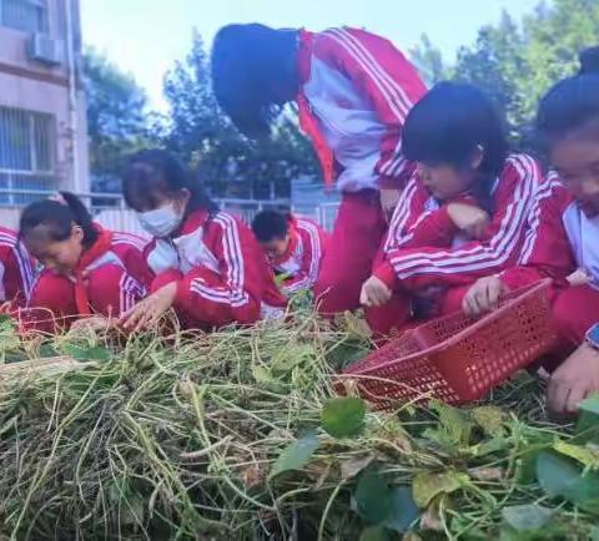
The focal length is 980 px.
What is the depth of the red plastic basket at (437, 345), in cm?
140.9
